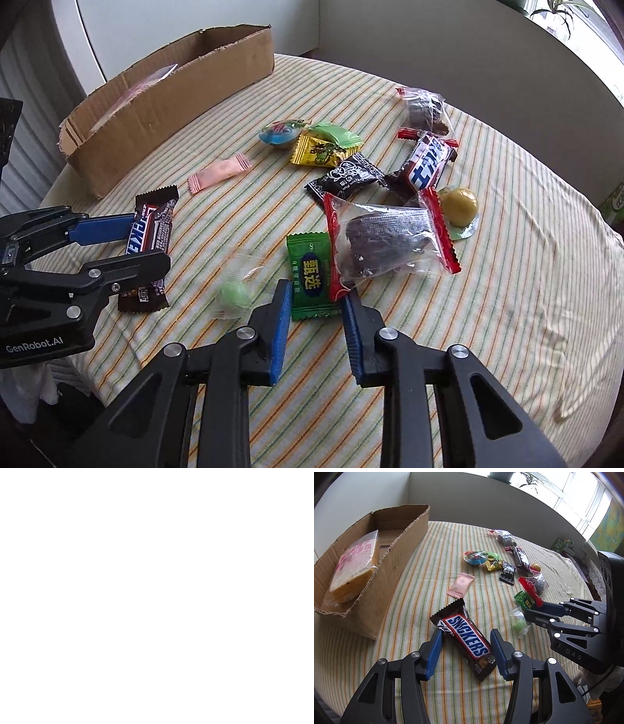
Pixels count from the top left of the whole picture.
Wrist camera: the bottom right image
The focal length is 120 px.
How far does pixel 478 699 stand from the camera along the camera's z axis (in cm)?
9.3

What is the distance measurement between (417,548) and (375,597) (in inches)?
5.65

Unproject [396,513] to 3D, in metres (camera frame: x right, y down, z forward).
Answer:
(-0.164, -0.205, 0.186)

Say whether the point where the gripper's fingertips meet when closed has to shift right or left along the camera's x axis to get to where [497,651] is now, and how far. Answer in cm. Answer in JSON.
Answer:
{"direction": "right", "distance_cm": 2.6}

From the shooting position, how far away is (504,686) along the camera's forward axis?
104 mm

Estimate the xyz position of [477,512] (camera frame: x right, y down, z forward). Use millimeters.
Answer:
(65, -528, 570)

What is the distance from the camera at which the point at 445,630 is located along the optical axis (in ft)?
0.372

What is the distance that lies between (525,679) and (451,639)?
8.7 cm

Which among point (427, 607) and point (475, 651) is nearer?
point (475, 651)

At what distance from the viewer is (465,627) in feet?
0.376

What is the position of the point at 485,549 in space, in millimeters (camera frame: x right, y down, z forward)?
(40, -107, 232)

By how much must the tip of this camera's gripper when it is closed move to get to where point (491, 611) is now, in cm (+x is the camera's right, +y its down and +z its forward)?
(3.2, -2.1, 2.2)

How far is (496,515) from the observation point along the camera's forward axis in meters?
0.585

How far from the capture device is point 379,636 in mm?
105

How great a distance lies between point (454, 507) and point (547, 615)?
0.715 metres

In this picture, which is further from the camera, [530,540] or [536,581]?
[530,540]

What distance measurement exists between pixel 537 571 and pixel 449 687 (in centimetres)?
22.5

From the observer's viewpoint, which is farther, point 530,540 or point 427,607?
point 530,540

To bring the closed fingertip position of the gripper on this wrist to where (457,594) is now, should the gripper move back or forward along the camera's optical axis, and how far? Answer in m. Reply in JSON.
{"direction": "forward", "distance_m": 0.024}

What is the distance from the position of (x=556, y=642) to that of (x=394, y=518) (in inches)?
14.54

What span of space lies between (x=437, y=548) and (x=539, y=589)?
7.49 inches

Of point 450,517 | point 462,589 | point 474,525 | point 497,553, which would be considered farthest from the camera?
point 474,525

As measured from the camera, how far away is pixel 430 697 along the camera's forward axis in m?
0.085

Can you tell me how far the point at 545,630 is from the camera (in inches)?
6.13

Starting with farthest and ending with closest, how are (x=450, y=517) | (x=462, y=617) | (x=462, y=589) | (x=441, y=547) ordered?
(x=450, y=517) > (x=441, y=547) > (x=462, y=589) > (x=462, y=617)

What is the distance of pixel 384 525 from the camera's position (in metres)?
0.202

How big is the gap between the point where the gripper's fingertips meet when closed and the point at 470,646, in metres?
0.026
